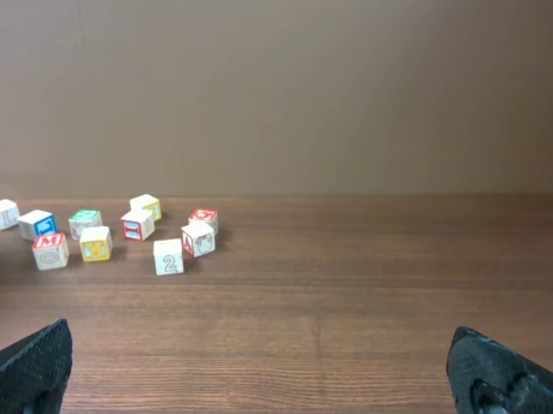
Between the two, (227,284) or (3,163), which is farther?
(3,163)

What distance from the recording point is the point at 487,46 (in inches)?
22.12

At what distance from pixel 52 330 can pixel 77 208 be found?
21.96 inches

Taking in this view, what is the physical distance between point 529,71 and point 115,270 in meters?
0.634

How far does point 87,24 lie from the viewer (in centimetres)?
51.1

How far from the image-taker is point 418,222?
1.842 feet

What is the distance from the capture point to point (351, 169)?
631 mm

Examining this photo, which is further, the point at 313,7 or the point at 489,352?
the point at 313,7

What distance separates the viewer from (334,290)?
416 millimetres

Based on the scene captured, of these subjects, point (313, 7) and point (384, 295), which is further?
point (313, 7)

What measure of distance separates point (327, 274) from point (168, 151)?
0.317m

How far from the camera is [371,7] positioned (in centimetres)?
52.9

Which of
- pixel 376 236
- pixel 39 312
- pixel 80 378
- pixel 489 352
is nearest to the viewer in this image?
pixel 489 352

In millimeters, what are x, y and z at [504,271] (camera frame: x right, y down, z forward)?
(261, 74, 458)

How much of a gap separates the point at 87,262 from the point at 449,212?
1.656 feet

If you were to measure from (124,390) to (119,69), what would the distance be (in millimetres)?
428

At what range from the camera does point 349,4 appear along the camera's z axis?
525 millimetres

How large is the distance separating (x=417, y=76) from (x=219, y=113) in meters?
0.294

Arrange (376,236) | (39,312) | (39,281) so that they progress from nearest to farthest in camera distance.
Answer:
(39,312) → (39,281) → (376,236)

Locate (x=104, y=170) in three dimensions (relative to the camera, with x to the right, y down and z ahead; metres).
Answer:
(-0.271, -0.058, 0.603)

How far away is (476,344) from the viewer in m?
0.086

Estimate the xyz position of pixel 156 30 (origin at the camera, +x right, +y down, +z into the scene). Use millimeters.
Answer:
(-164, -241, 521)

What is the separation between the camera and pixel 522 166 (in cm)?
64.7
